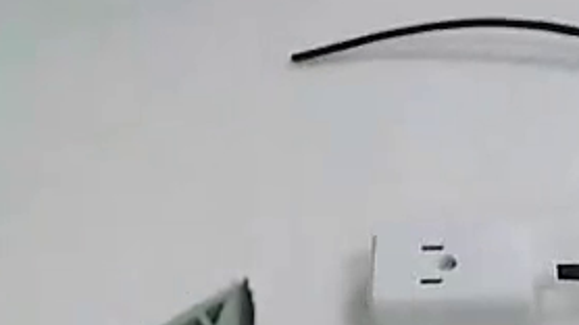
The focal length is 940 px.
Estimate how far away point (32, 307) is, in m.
0.345
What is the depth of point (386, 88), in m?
0.369
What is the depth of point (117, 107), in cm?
40.5
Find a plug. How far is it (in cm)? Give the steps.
Location: (442, 280)
Opposite edges: (371, 279), (552, 279)
Apparent size = 552 - 371 = 181 px
Actual size ≈ 5.5 cm
Distance from the camera = focal length · actual size / apparent size = 940 · 5.5 / 181 = 28.6 cm
